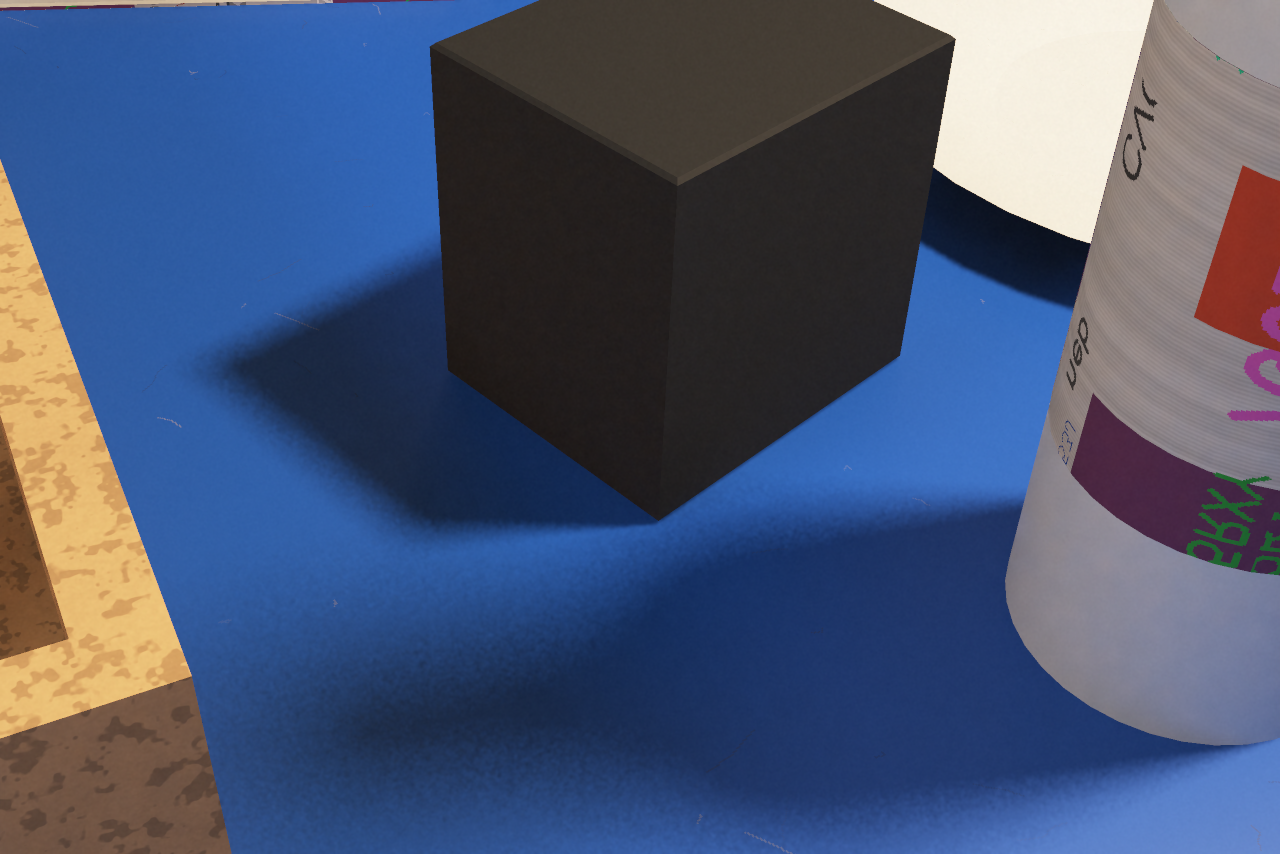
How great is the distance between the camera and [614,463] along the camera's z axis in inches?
11.91

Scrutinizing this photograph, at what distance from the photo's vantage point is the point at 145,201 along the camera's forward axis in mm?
376

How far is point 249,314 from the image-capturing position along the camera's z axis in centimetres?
34.5

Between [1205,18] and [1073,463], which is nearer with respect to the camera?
[1205,18]

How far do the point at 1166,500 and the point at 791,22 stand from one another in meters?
0.111

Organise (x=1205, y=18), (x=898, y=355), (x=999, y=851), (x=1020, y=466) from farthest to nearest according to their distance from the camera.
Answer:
(x=898, y=355) > (x=1020, y=466) > (x=999, y=851) > (x=1205, y=18)

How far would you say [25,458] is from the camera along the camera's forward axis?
0.653 ft

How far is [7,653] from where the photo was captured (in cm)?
26.9

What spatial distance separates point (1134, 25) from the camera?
44.8 centimetres

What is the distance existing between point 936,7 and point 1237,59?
24.3cm

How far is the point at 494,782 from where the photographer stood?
0.256 m

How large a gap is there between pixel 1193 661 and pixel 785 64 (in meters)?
0.120

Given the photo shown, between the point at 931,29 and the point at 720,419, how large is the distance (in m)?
0.080

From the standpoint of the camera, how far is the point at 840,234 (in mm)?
297

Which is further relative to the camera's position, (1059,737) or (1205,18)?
(1059,737)

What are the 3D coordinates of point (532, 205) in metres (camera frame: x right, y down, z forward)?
(-0.019, -0.039, 0.284)

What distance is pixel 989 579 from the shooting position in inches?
11.55

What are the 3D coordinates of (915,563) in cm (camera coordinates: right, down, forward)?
(5.0, 2.5, 29.6)

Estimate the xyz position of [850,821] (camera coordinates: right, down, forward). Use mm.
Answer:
(33, 61, 253)

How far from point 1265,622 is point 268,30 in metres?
0.306

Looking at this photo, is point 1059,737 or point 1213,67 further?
point 1059,737

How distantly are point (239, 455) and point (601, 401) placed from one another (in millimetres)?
72

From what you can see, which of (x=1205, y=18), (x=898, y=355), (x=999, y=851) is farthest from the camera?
(x=898, y=355)
